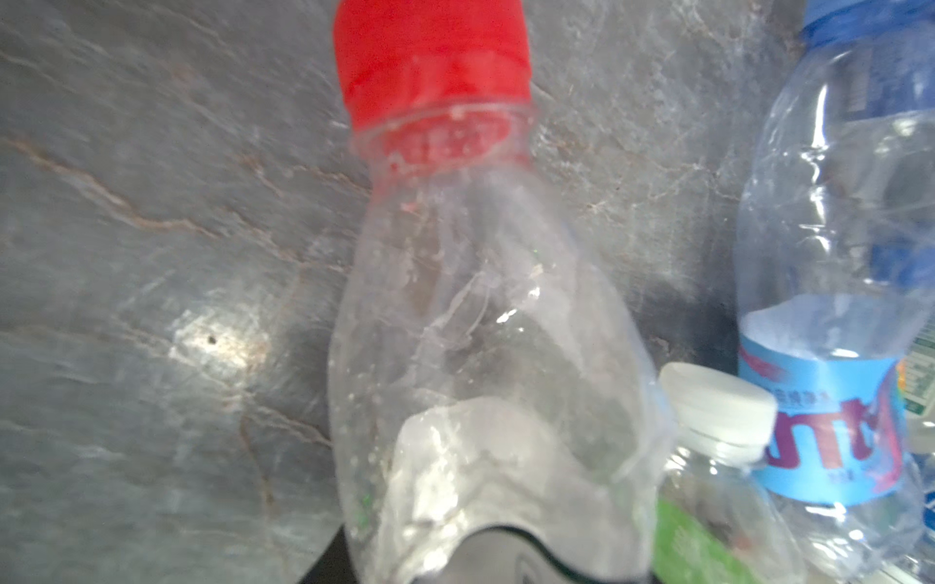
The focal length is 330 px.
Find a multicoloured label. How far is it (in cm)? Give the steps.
Location: (835, 447)
Edges: (815, 503), (824, 361)
Size in the image = √((824 − 815)² + (503 − 361)²) = 142 px
Actual size ≈ 4.7 cm
Distance from the camera = focal length × actual size ÷ size in the image = 330 × 4.7 ÷ 142 = 10.9 cm
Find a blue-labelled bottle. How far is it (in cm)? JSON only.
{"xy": [835, 220], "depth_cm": 10.0}
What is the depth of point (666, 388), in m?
0.112
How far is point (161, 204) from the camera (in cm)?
7.7
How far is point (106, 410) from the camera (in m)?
0.080
